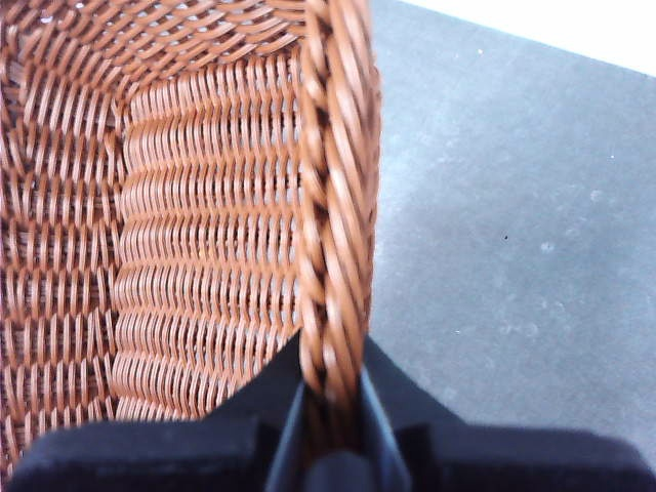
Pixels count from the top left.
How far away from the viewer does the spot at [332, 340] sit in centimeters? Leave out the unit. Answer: 9.3
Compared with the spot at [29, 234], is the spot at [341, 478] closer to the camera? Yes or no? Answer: yes
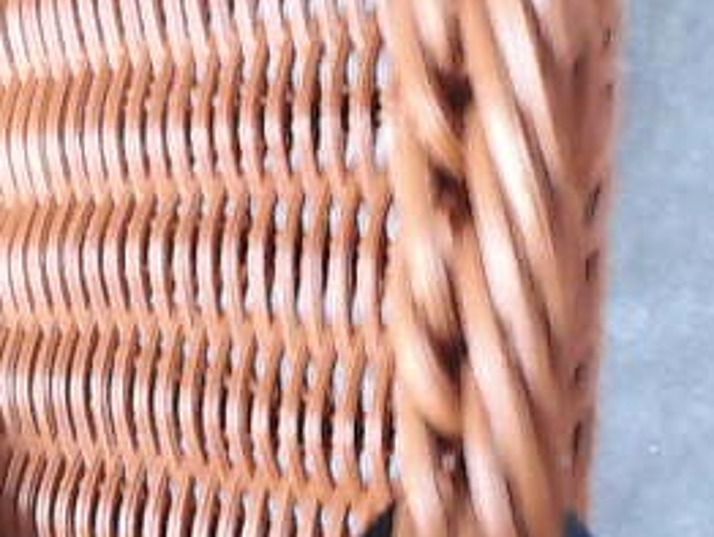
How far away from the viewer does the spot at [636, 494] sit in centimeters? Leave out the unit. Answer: 30.5
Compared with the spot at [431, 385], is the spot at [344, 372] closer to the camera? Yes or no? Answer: no
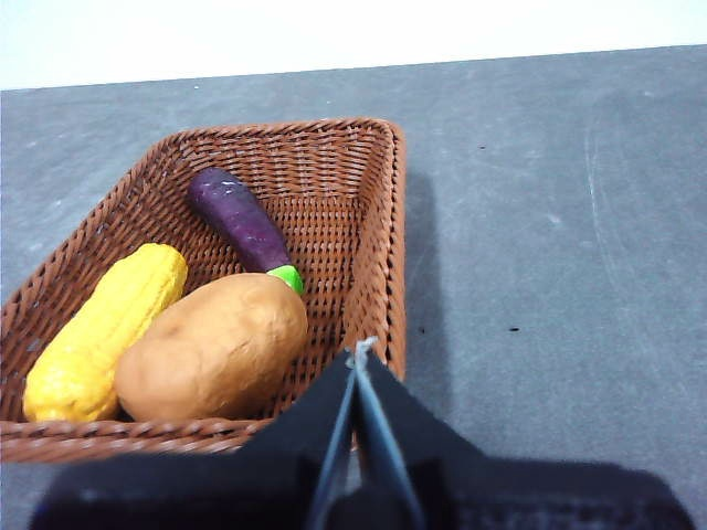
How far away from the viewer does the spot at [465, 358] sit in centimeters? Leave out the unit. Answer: 27.4
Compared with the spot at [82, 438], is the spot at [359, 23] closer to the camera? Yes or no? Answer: no
